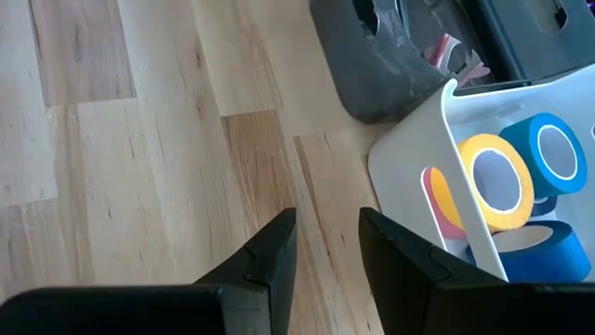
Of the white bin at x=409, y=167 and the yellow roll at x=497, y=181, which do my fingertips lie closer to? white bin
